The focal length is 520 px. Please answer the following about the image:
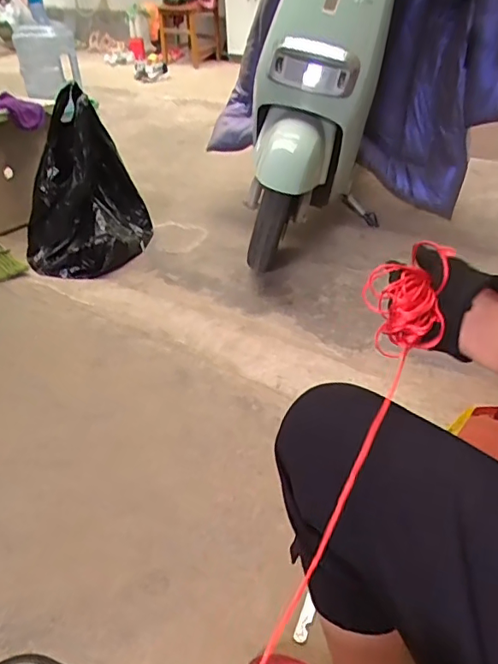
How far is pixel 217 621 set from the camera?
0.80m

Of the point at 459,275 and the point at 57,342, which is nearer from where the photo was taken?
the point at 459,275

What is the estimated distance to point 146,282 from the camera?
1701 mm

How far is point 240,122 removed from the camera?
1846 mm

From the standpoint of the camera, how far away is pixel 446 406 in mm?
1200

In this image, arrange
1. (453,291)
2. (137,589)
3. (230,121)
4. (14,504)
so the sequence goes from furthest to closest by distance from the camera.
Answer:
(230,121) → (14,504) → (137,589) → (453,291)

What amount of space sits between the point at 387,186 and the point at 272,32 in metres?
0.68

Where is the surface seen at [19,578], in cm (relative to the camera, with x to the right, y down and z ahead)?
(-38.7, 41.5, 88.4)

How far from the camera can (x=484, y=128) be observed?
1.66 meters

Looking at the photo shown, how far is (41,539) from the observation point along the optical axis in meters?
0.92

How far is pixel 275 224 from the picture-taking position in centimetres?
152.0

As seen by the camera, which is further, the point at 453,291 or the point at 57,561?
the point at 57,561

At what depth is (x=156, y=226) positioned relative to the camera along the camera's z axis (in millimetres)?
2006

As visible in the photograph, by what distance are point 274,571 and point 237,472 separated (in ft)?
0.64

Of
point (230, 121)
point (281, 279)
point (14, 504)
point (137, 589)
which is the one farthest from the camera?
point (230, 121)

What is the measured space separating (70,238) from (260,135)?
0.73m

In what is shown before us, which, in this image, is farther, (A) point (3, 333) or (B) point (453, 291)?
(A) point (3, 333)

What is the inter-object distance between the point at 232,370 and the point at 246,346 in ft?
0.36

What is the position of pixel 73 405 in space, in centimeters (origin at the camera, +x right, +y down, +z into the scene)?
(-39.7, 16.5, 118.3)

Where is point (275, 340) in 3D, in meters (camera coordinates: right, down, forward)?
(0.072, 0.024, 1.401)

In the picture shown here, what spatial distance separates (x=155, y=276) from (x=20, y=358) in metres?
0.52

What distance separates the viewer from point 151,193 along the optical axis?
6.614ft

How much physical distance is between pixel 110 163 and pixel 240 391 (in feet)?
3.38
